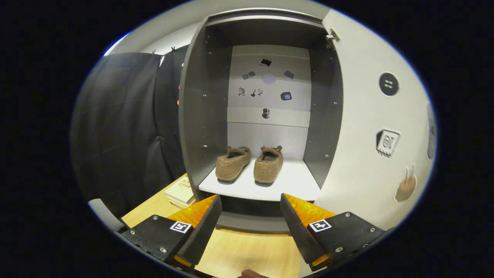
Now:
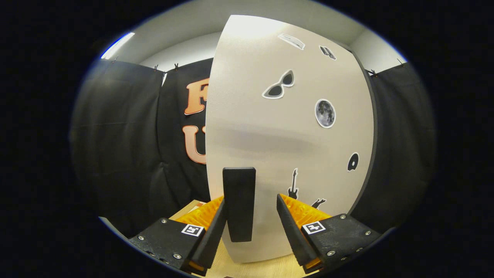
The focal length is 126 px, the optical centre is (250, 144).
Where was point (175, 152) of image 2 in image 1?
[171, 126]
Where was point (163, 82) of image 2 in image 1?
[161, 64]
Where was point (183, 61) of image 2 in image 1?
[179, 44]
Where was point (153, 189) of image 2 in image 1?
[149, 164]
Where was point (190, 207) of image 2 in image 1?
[180, 180]
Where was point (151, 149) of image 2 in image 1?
[148, 124]
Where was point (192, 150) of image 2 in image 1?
hidden
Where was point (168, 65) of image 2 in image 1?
[165, 48]
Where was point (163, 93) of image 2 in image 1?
[160, 73]
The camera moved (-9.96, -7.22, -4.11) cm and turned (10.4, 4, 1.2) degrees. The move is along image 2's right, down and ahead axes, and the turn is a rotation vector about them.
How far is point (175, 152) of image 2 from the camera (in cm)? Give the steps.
Same point in image 1: (171, 126)
Lens distortion: too large to triangulate
Depth by eye ≈ 82.0 cm
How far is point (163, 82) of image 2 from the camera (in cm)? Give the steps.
Same point in image 1: (161, 64)
Lens distortion: too large to triangulate
Depth by eye ≈ 83.4 cm
